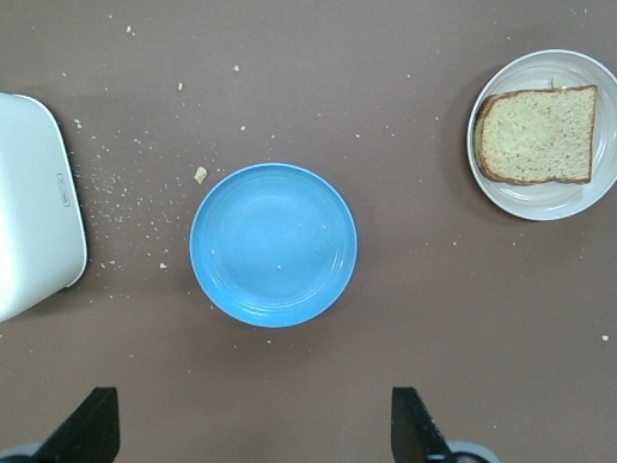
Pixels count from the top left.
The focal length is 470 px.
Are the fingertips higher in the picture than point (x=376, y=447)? yes
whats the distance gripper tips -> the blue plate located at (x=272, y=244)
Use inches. 16.0 inches
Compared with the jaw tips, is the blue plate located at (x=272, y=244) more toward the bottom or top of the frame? top
